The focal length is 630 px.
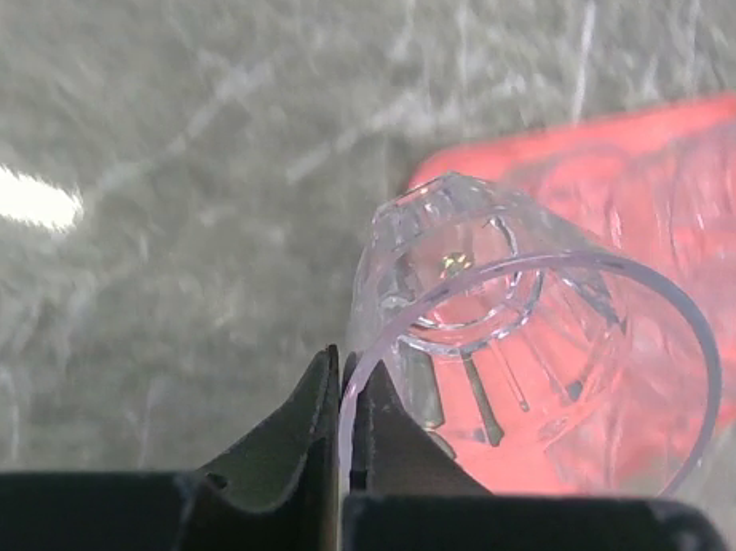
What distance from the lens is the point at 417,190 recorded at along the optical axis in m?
0.312

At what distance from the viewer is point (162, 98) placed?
0.847 ft

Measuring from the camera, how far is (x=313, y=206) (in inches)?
11.44

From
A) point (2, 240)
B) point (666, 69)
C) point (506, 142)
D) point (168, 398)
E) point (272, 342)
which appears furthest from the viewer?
point (666, 69)

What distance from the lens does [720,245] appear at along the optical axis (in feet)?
1.428

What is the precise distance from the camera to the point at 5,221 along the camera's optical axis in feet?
0.762

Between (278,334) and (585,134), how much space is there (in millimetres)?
218

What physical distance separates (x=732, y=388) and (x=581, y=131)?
9.25 inches

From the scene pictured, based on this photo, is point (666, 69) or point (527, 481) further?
point (666, 69)

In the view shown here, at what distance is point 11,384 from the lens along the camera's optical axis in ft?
0.767

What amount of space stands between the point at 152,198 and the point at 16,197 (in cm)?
4.9

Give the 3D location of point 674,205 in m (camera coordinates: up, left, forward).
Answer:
(0.047, -0.204, 0.411)

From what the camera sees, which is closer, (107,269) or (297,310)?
(107,269)

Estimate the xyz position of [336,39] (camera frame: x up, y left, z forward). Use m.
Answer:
(0.110, 0.015, 0.295)

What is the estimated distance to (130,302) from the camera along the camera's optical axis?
253mm

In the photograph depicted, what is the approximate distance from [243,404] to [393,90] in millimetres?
166

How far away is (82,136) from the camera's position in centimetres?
24.4

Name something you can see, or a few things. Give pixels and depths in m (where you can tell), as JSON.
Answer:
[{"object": "glass", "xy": [535, 326]}, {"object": "tray", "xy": [666, 163], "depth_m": 0.406}]
